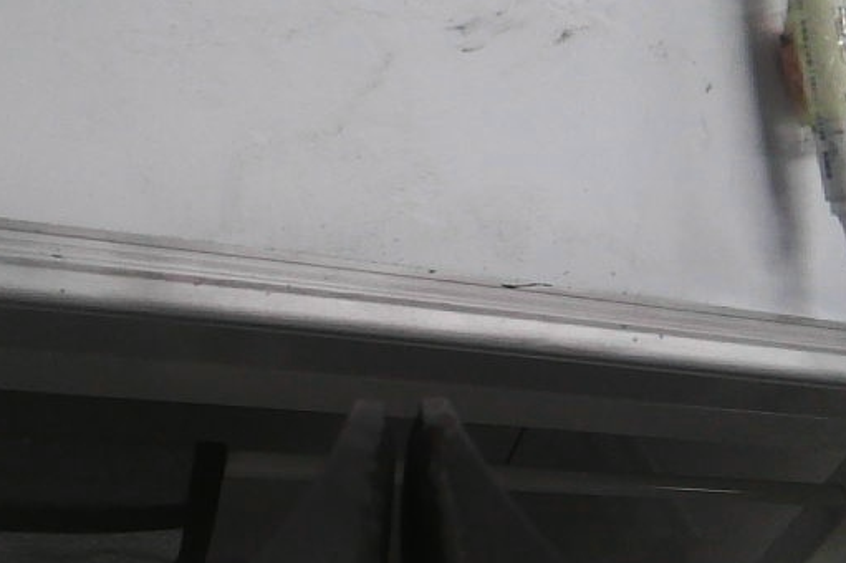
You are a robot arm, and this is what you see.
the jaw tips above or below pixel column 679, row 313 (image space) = Below.
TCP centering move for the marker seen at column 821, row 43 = Right by 4.9 inches, then up by 1.5 inches.
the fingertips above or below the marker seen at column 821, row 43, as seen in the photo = Below.
